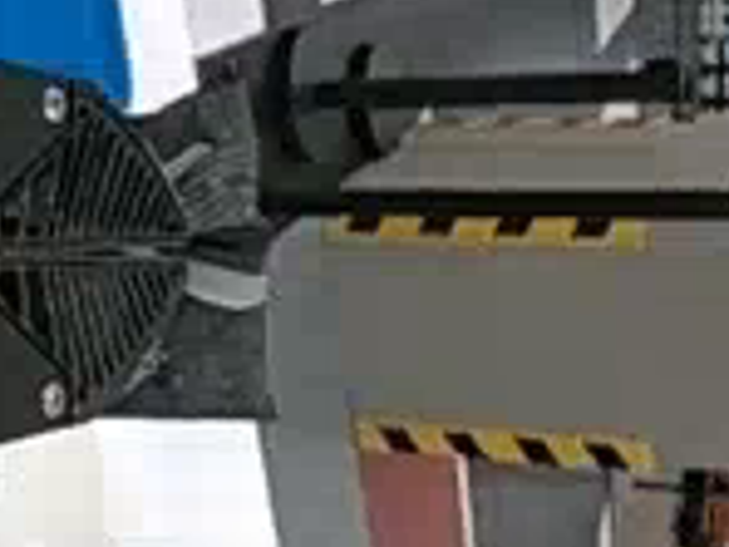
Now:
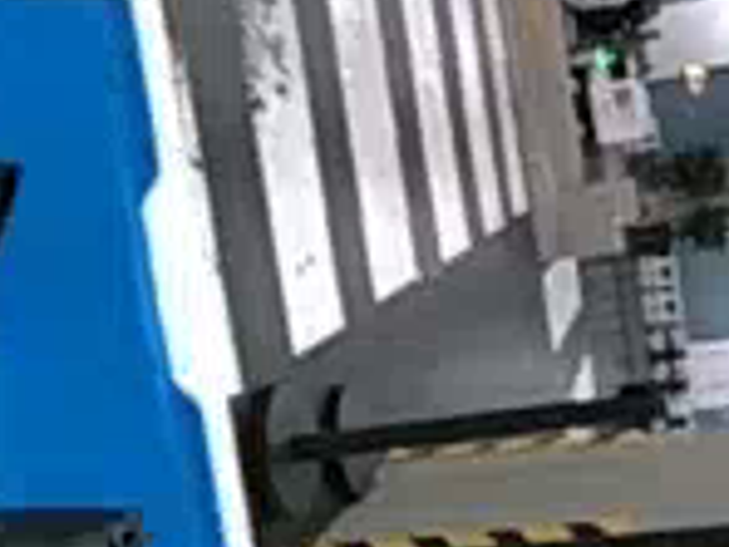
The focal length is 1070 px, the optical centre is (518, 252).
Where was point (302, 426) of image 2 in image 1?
[329, 74]
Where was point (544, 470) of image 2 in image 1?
[569, 150]
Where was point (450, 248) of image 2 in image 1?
out of view
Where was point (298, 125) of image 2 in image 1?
out of view
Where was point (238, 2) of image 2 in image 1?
out of view
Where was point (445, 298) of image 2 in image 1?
out of view
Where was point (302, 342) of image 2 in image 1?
out of view
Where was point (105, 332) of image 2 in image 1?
out of view
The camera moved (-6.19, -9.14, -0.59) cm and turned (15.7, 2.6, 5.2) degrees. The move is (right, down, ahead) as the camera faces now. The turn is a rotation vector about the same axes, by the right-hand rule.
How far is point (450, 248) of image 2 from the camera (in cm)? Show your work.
Same point in image 1: out of view, so can't triangulate
Estimated depth ~ 453.1 cm
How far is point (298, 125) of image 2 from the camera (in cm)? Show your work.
Same point in image 1: out of view, so can't triangulate
Estimated depth ~ 290.6 cm
